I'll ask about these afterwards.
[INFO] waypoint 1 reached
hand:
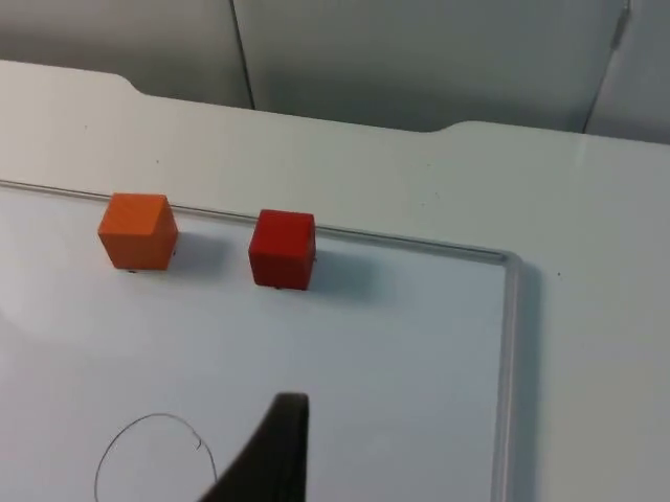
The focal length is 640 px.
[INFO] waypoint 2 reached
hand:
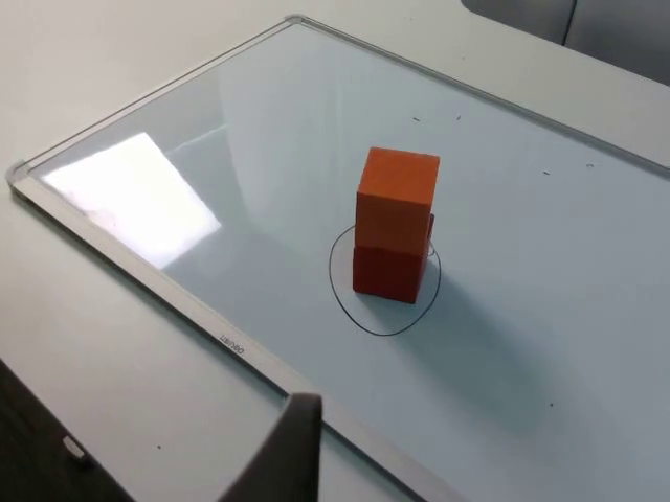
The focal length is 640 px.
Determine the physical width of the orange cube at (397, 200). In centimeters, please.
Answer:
Probably around 4.8 cm.
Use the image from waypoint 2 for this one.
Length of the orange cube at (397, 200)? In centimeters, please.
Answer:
I'd guess 6.8 cm.
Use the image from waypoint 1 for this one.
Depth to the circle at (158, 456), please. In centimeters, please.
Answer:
It's roughly 49.1 cm from the lens.
